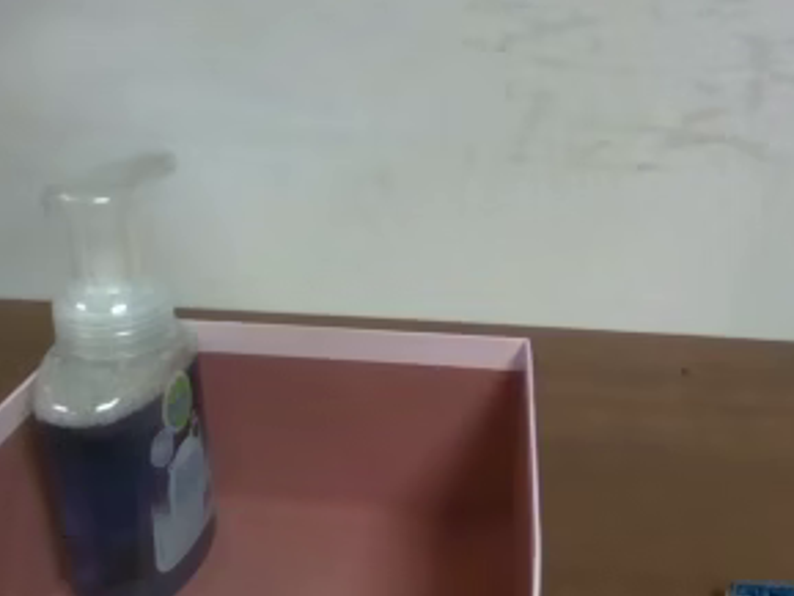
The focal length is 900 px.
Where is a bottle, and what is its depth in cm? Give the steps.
Pixel: (116, 385)
Edges: (34, 400), (198, 379)
Span in pixels = √((198 - 34)² + (400 - 379)²) = 165 px
Actual span ≈ 6.1 cm
Distance = focal length · actual span / span in pixels = 900 · 6.1 / 165 = 33.3 cm
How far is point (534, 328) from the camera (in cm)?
63.1
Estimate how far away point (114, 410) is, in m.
0.313
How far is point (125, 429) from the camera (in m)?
0.316
